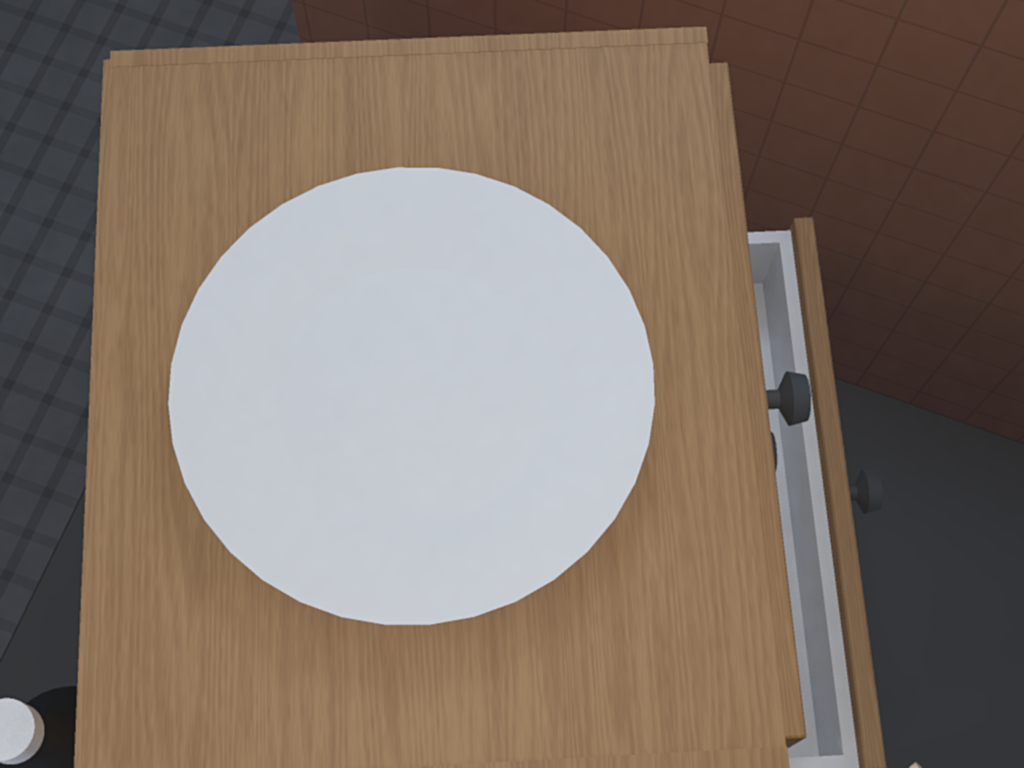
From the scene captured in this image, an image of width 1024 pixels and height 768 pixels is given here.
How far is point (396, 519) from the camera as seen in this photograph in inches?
26.93

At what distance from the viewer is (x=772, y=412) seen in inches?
39.64

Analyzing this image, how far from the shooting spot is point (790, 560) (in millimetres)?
973

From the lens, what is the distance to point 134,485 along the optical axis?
2.271 feet

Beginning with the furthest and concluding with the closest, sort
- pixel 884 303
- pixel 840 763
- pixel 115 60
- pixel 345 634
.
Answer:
pixel 884 303, pixel 840 763, pixel 115 60, pixel 345 634

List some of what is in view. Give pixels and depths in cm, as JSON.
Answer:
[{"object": "plate", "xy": [411, 396], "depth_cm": 70.4}]

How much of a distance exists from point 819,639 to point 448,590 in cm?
33.7

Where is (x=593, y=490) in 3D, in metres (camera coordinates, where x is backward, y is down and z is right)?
(-0.680, 0.048, 0.037)

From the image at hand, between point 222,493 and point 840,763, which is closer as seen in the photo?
point 222,493

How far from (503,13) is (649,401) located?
19.61 inches

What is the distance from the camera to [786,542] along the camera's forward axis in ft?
3.206

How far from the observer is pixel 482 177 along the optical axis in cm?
72.9

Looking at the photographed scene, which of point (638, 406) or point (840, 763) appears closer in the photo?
point (638, 406)

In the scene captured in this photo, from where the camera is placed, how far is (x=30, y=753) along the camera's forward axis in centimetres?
75.1

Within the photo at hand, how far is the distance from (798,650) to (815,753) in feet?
0.209

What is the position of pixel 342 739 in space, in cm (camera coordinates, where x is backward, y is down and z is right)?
(-65.5, 15.4, -7.3)

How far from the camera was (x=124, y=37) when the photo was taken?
192.1cm

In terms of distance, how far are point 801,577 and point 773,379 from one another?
0.452ft
